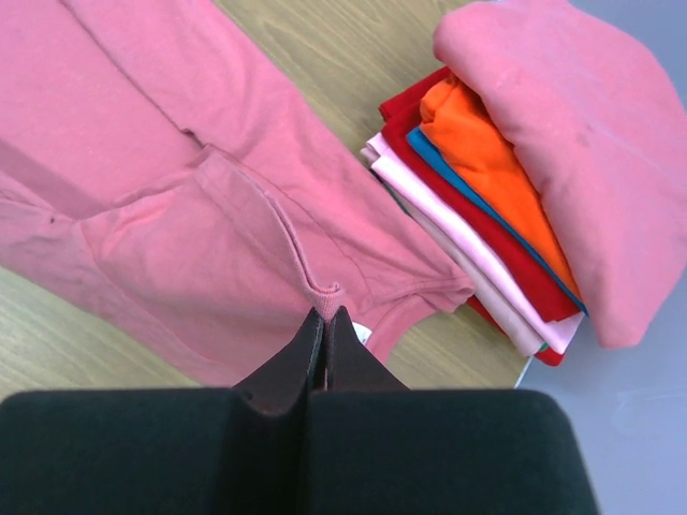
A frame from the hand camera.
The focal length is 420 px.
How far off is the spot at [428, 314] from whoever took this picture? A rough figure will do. I'd say 42 cm.
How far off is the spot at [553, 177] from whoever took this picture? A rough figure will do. I'd say 29 cm.
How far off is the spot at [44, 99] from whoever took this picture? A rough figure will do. I'd say 34 cm.
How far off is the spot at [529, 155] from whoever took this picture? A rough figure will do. I'd say 29 cm.
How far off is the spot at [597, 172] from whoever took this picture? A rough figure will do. I'd say 29 cm.
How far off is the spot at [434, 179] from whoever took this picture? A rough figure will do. I'd say 36 cm.
